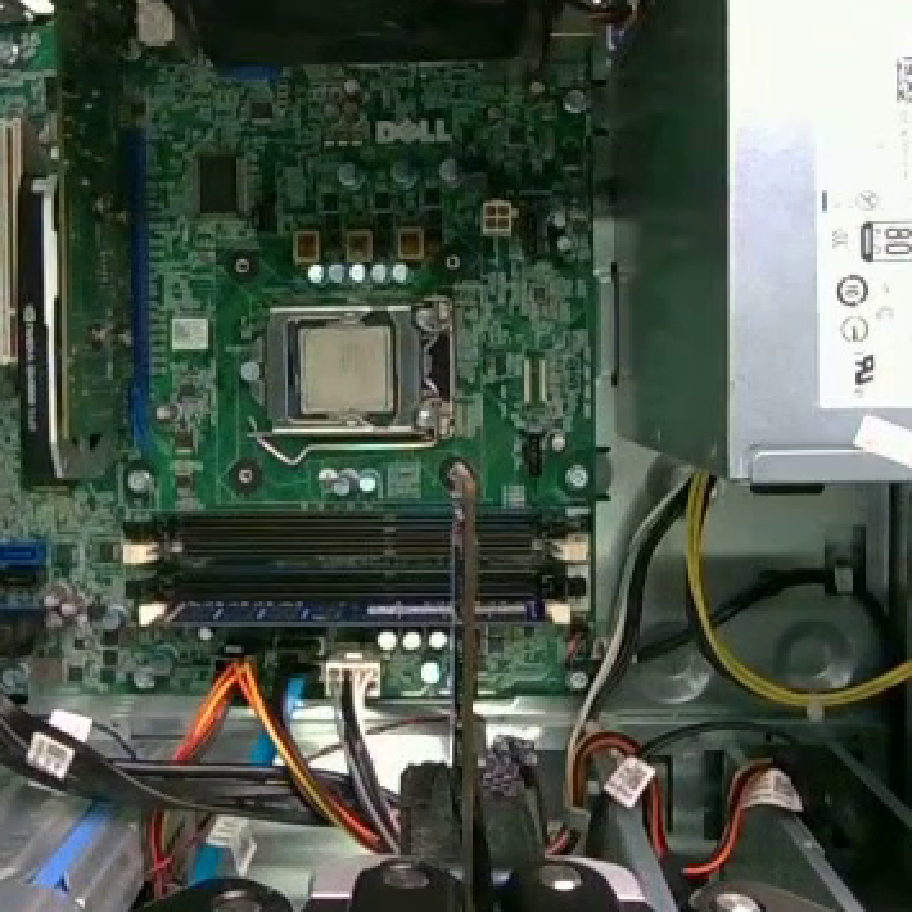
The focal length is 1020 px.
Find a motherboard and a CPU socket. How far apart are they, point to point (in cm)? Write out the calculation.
Motherboard: pixel (232, 304), depth ~ 36.5 cm
CPU socket: pixel (353, 371), depth ~ 35.8 cm
Difference across the image ~ 5.0 cm
Depth difference = 36.5 - 35.8 = 0.7 cm
Distance = sqrt(difference across the image**2 + depth difference**2) = sqrt(5.0**2 + 0.7**2) = 5.0 cm
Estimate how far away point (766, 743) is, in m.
0.37
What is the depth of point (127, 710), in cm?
36.5
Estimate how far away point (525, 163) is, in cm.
35.8
